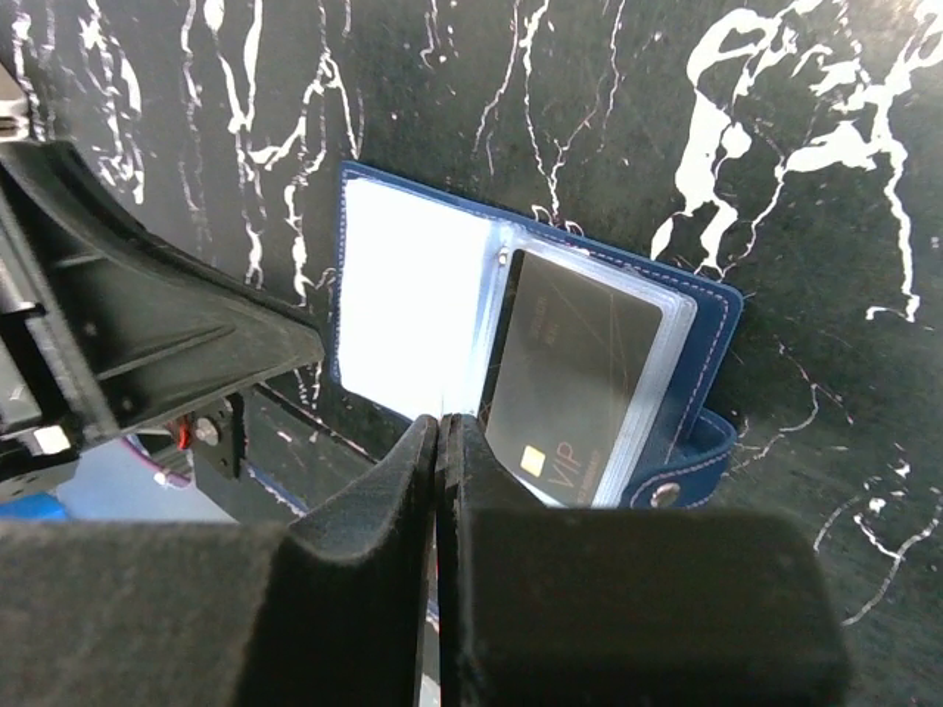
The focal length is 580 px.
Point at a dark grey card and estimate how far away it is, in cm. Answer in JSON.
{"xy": [575, 338], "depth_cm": 19.3}
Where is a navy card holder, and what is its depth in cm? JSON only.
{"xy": [420, 246], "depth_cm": 21.7}
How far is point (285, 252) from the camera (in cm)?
27.9
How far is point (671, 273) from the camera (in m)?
0.18
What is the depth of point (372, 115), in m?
0.22
